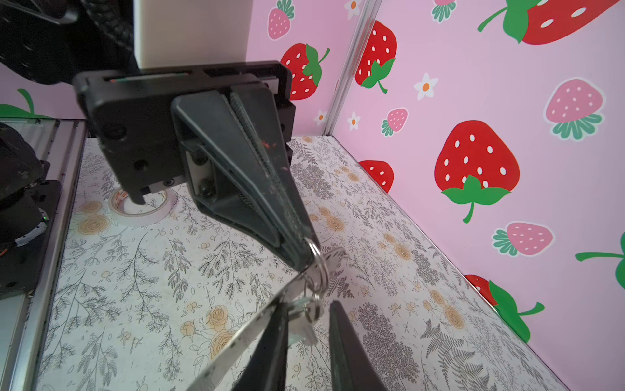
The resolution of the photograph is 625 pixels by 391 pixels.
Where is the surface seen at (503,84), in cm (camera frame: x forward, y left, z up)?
(45.8, -40.6, 20.6)

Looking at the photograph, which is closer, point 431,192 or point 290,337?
point 290,337

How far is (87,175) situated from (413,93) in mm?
785

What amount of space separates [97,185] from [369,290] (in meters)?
0.557

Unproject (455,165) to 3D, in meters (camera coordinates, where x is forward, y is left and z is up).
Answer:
(0.548, -0.368, 0.058)

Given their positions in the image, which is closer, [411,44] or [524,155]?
[524,155]

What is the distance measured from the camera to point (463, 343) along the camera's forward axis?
404 millimetres

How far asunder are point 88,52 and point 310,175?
0.519 m

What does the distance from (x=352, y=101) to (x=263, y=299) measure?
27.08 inches

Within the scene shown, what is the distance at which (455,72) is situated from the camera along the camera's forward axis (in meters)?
0.526

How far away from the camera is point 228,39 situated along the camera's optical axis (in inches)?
4.42

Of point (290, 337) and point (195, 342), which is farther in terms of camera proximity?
point (290, 337)

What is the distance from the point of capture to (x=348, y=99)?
2.679 ft

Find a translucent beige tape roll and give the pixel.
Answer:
[140, 209]

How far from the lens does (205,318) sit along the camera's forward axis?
0.317 m

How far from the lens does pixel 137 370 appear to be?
260 millimetres

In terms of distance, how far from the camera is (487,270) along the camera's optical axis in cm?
51.3

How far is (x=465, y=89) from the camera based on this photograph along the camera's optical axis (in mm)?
514

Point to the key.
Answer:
(298, 310)
